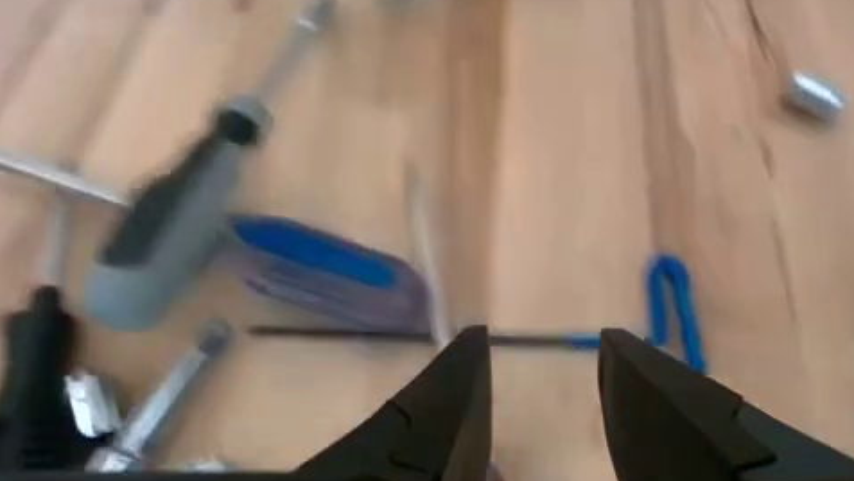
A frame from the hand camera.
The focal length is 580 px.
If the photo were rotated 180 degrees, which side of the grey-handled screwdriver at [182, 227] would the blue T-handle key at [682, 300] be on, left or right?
left
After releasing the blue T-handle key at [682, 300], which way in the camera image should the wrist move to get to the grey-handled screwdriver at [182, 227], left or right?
left
